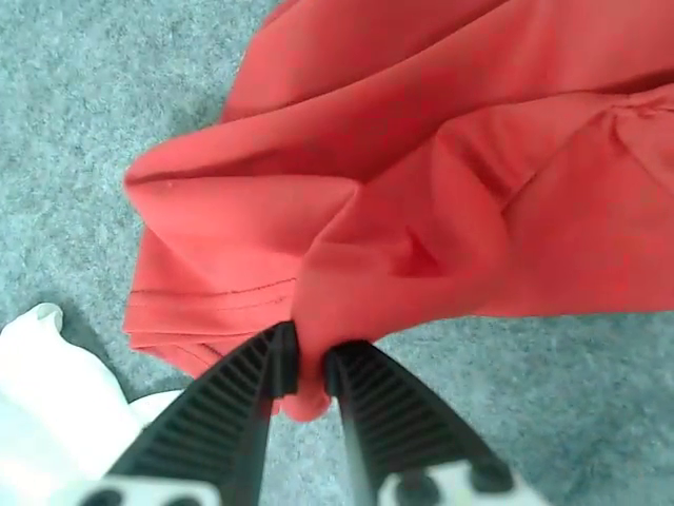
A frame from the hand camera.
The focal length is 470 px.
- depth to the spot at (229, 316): 198 mm.
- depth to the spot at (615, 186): 173 mm.
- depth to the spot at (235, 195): 181 mm.
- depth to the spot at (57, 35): 214 mm.
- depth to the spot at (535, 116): 173 mm.
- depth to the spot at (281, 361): 118 mm.
